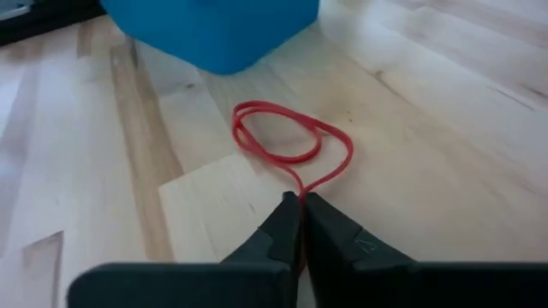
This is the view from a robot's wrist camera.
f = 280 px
the spot at [521, 49] depth from viewpoint:
14.9 cm
the spot at [141, 87] distance from viewpoint:
18.0 cm
camera range to the tabletop at [428, 128]:
12.3 cm
nearer the camera, the blue basket at [214, 30] or the spot at [20, 92]:
The blue basket at [214, 30]
nearer to lens (the spot at [515, 144] / the spot at [201, 87]):
The spot at [515, 144]
measured depth of the spot at [302, 265]:
9.3 cm
the spot at [360, 250] camera depth:
6.3 cm
